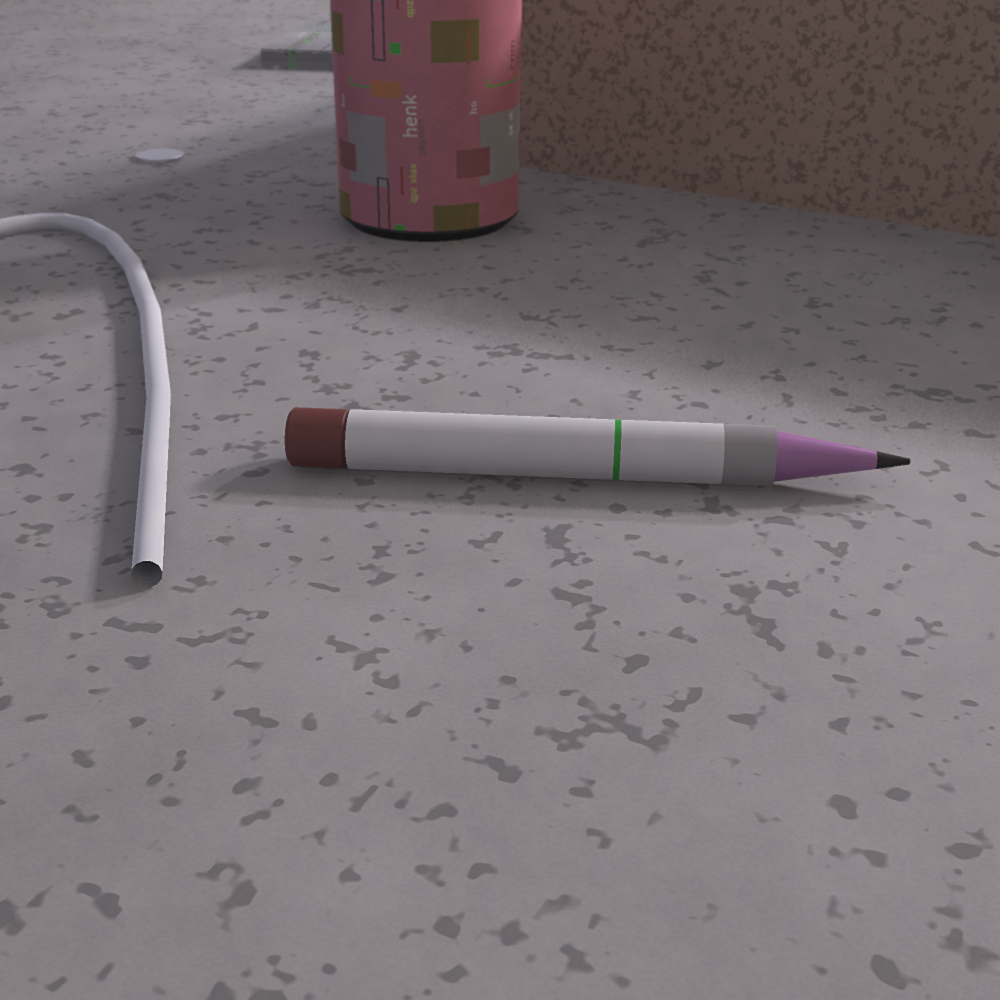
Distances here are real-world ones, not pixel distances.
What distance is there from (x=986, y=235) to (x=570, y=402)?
22.2 cm

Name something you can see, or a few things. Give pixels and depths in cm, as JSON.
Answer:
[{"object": "marker", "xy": [566, 447], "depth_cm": 30.6}]

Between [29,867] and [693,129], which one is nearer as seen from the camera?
[29,867]

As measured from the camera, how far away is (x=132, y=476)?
12.36 inches

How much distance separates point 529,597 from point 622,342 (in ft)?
0.477

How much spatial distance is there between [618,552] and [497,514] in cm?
3.0

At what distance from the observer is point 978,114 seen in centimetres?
47.9

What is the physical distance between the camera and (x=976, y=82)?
0.475 m

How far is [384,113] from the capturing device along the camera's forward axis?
0.461m

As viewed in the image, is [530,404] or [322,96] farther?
[322,96]

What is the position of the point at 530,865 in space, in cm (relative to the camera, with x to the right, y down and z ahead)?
(0.4, 5.4, 20.0)

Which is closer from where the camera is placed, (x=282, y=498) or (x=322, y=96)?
(x=282, y=498)

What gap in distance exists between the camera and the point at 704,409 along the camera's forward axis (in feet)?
1.152

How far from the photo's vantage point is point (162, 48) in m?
0.852

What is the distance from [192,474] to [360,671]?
9.2cm

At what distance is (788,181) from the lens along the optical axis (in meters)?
0.524

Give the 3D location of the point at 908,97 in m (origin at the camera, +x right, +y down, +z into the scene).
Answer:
(0.146, -0.144, 0.489)

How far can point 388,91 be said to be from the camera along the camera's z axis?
0.457m
